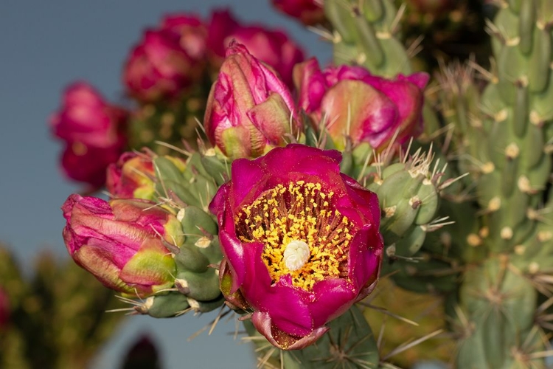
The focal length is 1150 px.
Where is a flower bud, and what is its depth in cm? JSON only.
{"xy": [360, 103], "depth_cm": 34.9}
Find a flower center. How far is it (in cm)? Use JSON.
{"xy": [298, 232], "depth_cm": 30.9}
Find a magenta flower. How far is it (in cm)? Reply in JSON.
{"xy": [296, 242], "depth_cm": 30.3}
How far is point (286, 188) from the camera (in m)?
0.31
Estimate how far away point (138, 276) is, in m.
0.31
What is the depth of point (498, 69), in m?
0.43
